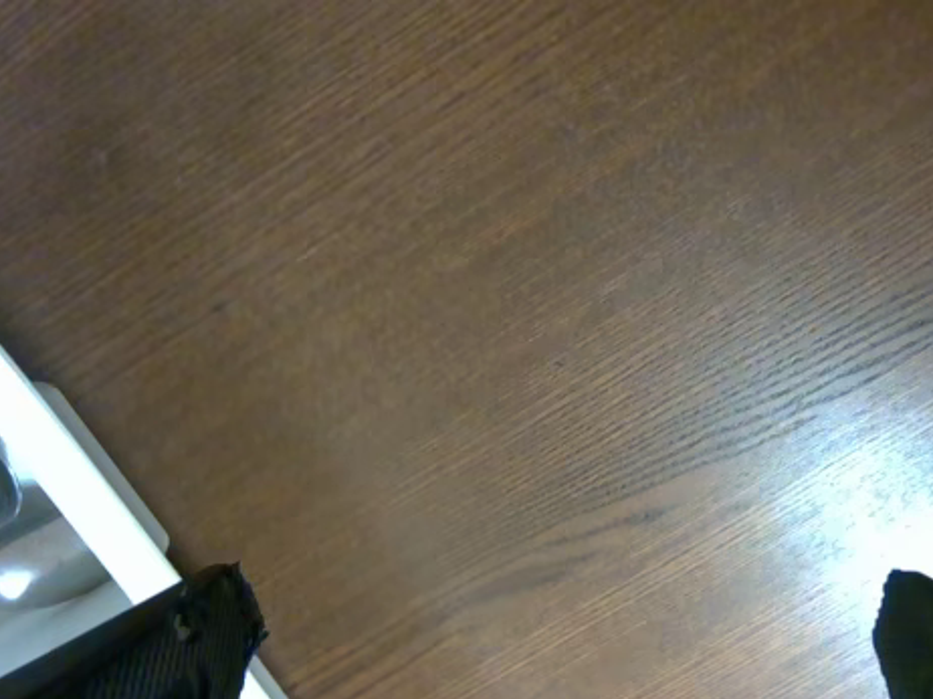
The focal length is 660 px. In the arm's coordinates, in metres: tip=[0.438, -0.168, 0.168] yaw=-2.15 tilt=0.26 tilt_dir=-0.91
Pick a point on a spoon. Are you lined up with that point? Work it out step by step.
Spoon: pixel (29, 566)
Spot straight below the gripper: (524, 371)
Gap right in the picture ≈ -0.190 m
Gap up in the picture ≈ -0.072 m
Picture right, in the arm's axes = (cos(yaw), sin(yaw)) = (cos(-2.15), sin(-2.15)) = (-0.547, -0.837)
Picture up, in the arm's axes = (-sin(yaw), cos(yaw)) = (0.837, -0.547)
Move = gap right · picture right + gap up · picture up = -0.190 · (-0.547, -0.837) + (-0.072) · (0.837, -0.547) = (0.044, 0.198) m
Goal = tip + move = (0.438, -0.168) + (0.044, 0.198) = (0.482, 0.030) m
Length of the move = √(0.044² + 0.198²) = 0.203 m
Lined up (within 0.02 m)? 0.203 ≥ 0.02, so no
